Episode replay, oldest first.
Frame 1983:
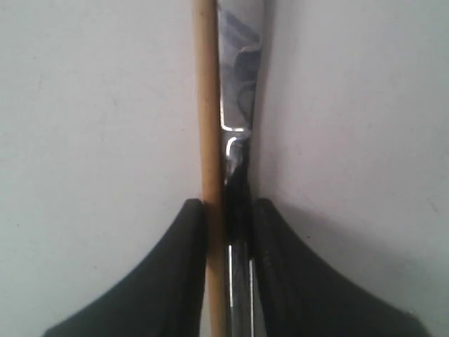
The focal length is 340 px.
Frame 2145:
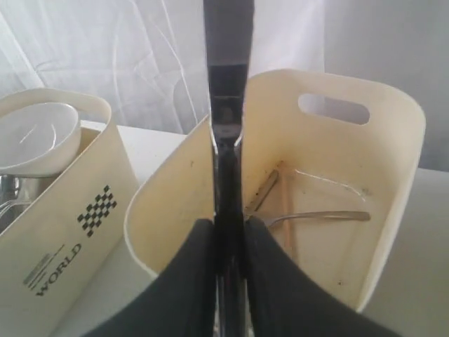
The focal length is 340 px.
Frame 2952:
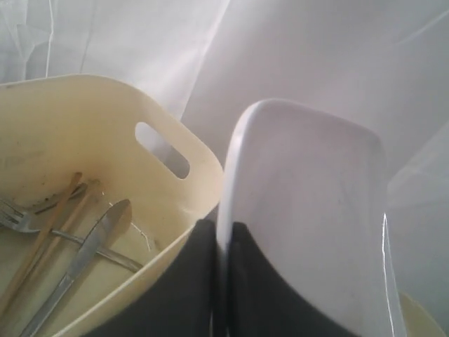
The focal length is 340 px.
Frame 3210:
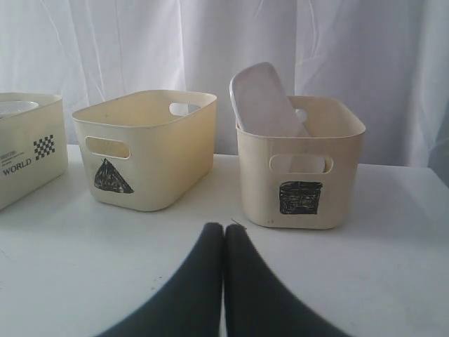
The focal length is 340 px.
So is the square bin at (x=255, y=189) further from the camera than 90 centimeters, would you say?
No.
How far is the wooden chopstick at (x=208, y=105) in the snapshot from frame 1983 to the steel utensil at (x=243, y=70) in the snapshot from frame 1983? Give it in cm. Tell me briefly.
Just about 1.5 centimeters.
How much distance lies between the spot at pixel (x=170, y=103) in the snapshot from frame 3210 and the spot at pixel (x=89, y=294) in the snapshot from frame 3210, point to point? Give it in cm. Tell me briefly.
Straight line: 42.0 centimeters.
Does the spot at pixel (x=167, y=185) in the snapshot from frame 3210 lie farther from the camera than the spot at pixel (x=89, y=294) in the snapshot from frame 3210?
Yes.
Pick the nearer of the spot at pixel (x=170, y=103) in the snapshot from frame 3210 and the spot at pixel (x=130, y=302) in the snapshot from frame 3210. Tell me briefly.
The spot at pixel (x=130, y=302) in the snapshot from frame 3210.
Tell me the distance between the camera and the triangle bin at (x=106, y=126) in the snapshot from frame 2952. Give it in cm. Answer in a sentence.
Its depth is about 36.3 centimeters.
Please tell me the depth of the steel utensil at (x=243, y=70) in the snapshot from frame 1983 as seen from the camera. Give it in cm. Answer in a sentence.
I'd estimate 10.6 centimeters.
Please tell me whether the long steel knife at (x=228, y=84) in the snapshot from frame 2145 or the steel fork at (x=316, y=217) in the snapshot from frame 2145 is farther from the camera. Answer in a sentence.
The steel fork is further.
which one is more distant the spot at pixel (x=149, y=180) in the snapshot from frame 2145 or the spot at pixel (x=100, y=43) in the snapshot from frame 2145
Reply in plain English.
The spot at pixel (x=100, y=43) in the snapshot from frame 2145, by depth.
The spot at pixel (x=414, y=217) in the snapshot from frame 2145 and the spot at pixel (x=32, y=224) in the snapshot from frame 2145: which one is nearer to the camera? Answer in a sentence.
The spot at pixel (x=32, y=224) in the snapshot from frame 2145 sits closer.
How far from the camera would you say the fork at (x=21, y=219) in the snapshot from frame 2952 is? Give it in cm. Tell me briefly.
Close to 32.6 centimeters.
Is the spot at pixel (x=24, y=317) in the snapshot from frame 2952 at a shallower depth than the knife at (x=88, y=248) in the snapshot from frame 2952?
Yes.
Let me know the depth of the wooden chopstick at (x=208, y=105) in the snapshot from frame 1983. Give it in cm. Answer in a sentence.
I'd say 10.8 centimeters.
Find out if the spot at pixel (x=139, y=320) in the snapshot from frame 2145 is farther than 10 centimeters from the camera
No.
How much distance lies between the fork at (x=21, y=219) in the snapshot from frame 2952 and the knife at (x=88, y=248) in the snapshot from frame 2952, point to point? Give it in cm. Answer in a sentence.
I get 6.6 centimeters.
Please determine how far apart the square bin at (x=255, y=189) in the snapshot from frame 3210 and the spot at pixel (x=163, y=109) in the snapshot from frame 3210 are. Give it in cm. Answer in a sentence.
It's about 34.3 centimeters.
